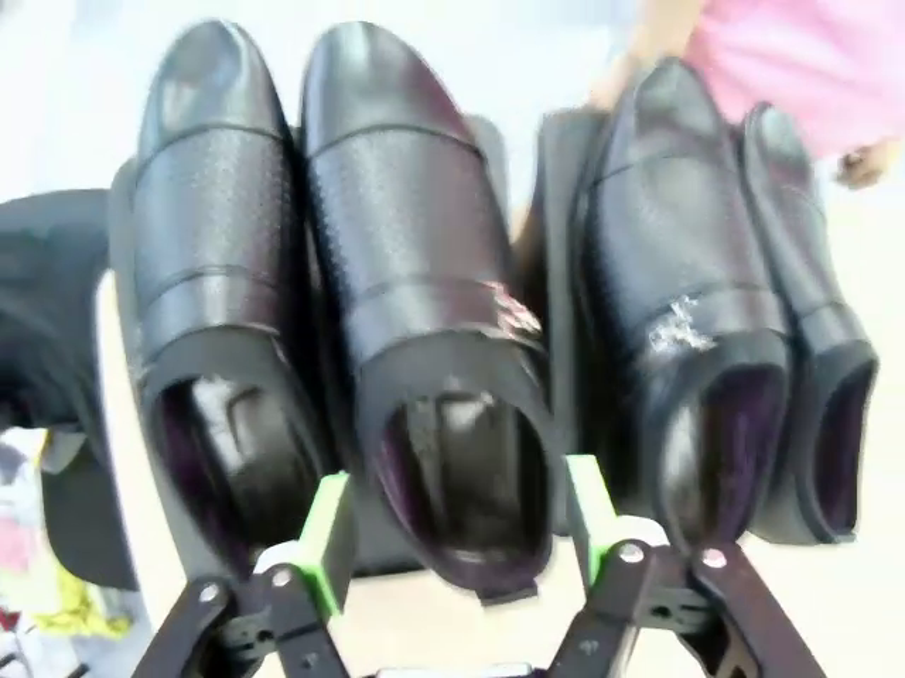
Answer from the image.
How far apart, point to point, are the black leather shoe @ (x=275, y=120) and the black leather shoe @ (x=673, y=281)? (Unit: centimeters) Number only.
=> 18.8
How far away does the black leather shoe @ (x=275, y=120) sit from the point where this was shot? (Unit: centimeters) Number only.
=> 19.7
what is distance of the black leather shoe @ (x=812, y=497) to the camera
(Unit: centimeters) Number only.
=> 21.1
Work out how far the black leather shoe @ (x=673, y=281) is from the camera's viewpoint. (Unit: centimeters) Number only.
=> 21.3
